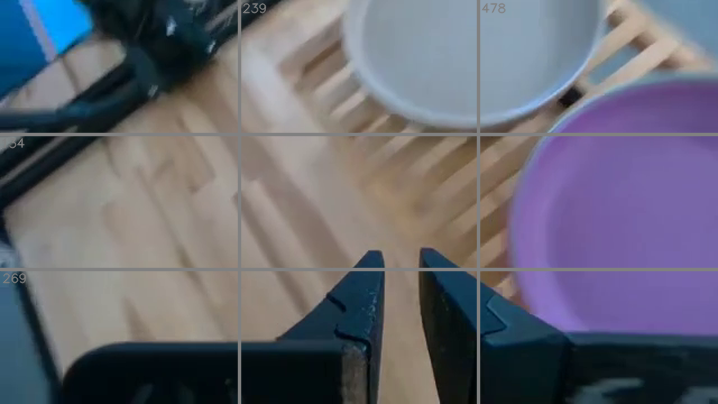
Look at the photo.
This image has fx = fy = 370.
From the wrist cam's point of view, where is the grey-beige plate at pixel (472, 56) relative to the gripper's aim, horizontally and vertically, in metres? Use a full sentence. For the TCP to aim directly at the grey-beige plate at pixel (472, 56), the required in-plane correction is 0.072 m to the right and 0.063 m up.
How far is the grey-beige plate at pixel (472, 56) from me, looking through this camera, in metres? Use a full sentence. The grey-beige plate at pixel (472, 56) appears at a camera distance of 0.279 m.
